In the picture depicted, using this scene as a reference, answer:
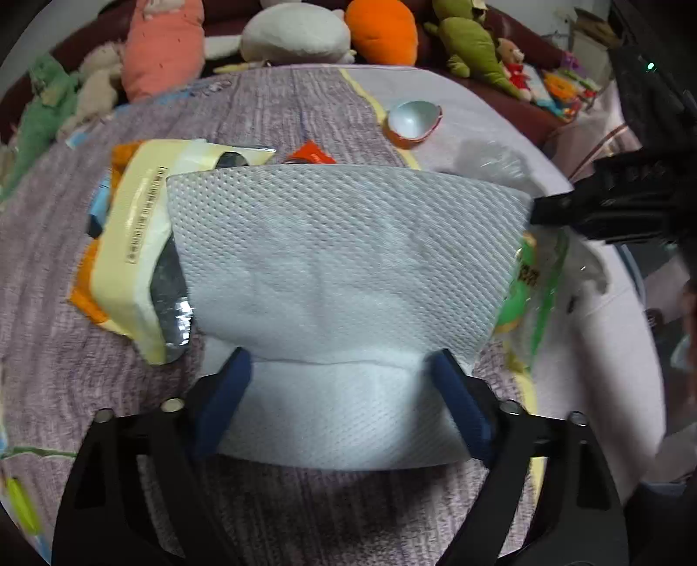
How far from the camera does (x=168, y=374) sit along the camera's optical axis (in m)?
0.104

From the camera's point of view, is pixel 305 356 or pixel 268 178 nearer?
pixel 268 178

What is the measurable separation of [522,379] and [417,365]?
0.070m

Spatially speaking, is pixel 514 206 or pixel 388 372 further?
pixel 388 372

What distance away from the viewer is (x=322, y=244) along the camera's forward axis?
0.279 ft

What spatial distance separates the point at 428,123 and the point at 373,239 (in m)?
0.205

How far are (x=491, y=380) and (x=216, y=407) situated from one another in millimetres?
124

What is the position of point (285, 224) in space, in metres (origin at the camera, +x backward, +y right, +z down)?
(-0.082, -0.018, -0.019)

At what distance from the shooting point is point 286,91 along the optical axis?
11.08 inches

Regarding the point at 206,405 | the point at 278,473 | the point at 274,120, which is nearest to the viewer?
the point at 206,405

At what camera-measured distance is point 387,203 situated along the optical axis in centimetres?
7.8

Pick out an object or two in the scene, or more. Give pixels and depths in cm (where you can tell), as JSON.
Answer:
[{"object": "orange-and-white half shell", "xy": [414, 119], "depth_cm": 22.1}, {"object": "green-printed clear bag", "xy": [529, 278]}, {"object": "white embossed napkin", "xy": [343, 261], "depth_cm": 8.8}]

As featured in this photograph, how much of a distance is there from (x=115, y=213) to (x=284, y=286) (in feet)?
0.285

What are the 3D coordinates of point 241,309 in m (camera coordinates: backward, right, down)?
(-0.099, -0.039, 0.010)

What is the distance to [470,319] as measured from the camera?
0.097 meters

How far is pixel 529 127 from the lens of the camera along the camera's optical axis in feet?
1.716

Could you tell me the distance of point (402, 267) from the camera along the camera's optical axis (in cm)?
8.8

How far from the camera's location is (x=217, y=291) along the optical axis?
9.6 cm
